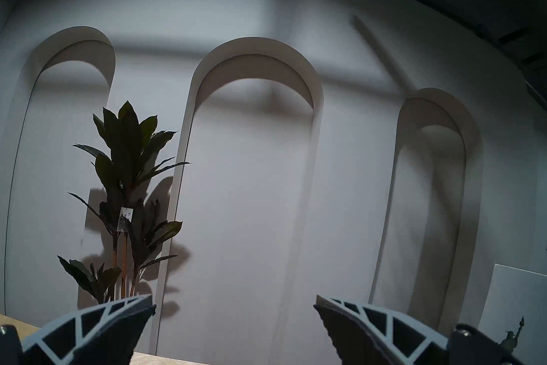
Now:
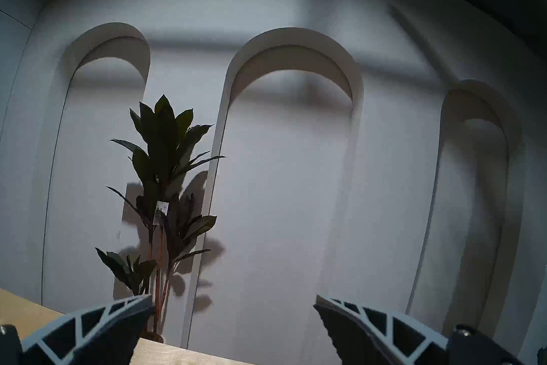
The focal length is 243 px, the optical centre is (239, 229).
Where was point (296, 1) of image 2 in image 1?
[261, 10]
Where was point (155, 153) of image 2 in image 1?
[118, 159]
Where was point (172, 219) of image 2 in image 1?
[137, 225]
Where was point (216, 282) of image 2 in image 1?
[183, 288]
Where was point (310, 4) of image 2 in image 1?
[274, 14]
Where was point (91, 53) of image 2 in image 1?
[56, 56]
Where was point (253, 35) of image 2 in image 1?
[218, 43]
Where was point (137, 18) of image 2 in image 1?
[104, 23]
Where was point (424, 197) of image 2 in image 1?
[381, 201]
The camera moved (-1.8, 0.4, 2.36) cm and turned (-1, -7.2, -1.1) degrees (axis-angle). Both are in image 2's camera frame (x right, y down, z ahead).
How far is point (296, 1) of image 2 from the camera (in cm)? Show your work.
In image 1: (261, 10)
Lens distortion: too large to triangulate
Depth ≈ 128.2 cm
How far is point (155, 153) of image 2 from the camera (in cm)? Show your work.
In image 1: (118, 159)
Lens distortion: small
Corrected for the turn = (118, 159) rotated by (1, 7.2, 1.1) degrees = (155, 156)
Disparity in y = 156 − 153 = 3 px, too small to triangulate
Depth ≈ 110.7 cm
